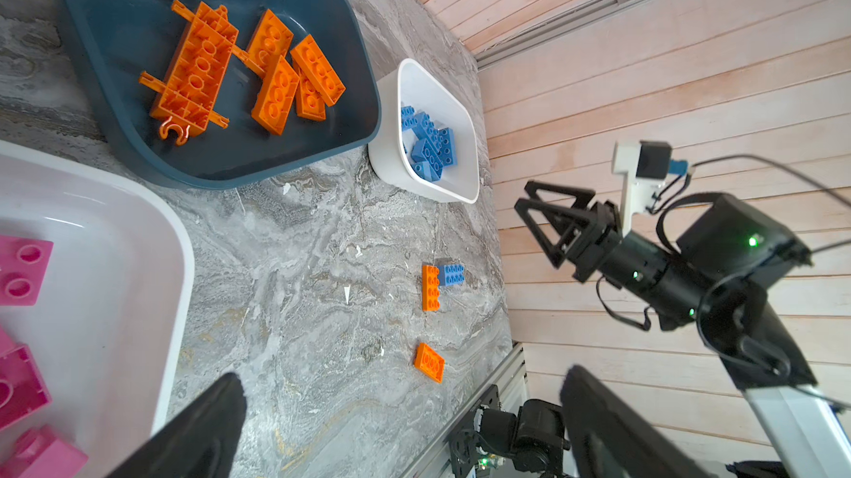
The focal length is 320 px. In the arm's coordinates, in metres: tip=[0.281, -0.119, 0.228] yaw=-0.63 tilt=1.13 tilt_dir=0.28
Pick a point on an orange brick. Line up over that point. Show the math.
Orange brick: pixel (310, 58)
Going straight down, the gripper lands at: (183, 357)
Error right in the image: about 0.082 m
Error up in the image: about 0.264 m
Image right, in the arm's axes = (cos(yaw), sin(yaw)) = (cos(-0.63), sin(-0.63)) = (0.808, -0.589)
Image up, in the arm's axes = (-sin(yaw), cos(yaw)) = (0.589, 0.808)
Move = error right * image right + error up * image up = 0.082 * (0.808, -0.589) + 0.264 * (0.589, 0.808) = (0.222, 0.165) m
Target = tip + move = (0.281, -0.119) + (0.222, 0.165) = (0.503, 0.046) m
Length of the move = sqrt(0.222^2 + 0.165^2) = 0.277 m
Lined up to begin with (within 0.02 m)? 0.277 >= 0.02, so no
